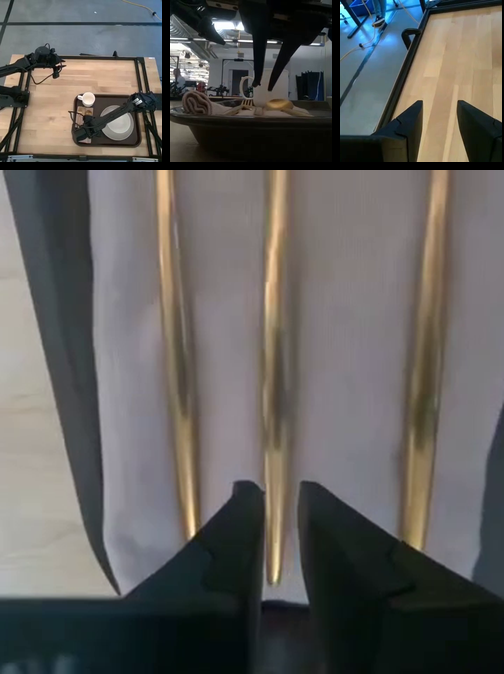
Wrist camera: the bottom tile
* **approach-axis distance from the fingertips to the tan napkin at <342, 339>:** 2.9cm.
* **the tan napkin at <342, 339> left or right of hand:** Right.
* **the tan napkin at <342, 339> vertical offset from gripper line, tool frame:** Up: 3.4cm.
